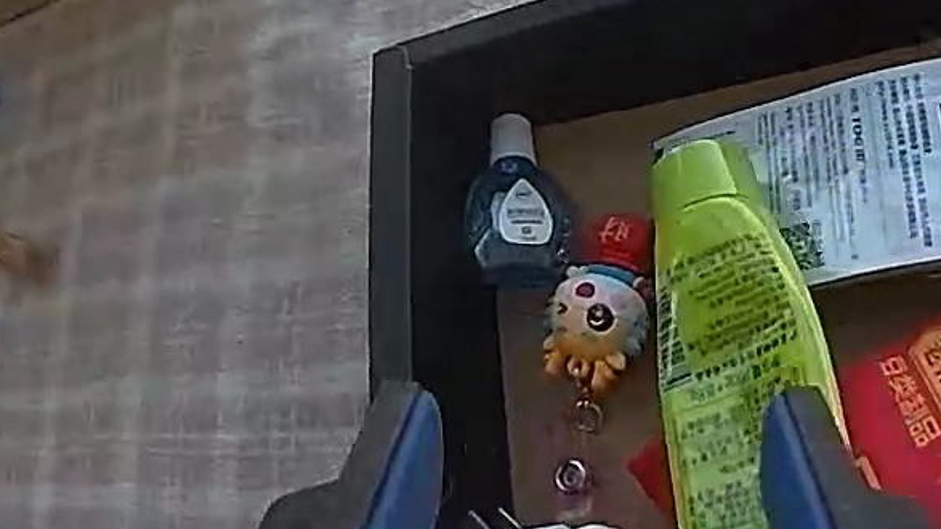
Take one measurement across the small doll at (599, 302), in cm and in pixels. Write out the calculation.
Real size ~ 5.1 cm
Opposite edges: (588, 404), (610, 216)
Size in pixels = sqrt((610 - 588)**2 + (404 - 216)**2) = 189 px
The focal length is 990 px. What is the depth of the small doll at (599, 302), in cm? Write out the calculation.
Depth = focal length * real size / size in pixels = 990 * 5.1 / 189 = 26.7 cm
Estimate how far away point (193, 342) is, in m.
0.323
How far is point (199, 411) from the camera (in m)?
0.310
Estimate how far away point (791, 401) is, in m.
0.110
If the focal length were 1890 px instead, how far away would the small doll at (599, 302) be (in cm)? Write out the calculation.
Depth = focal length * real size / size in pixels = 1890 * 5.1 / 189 = 51.0 cm
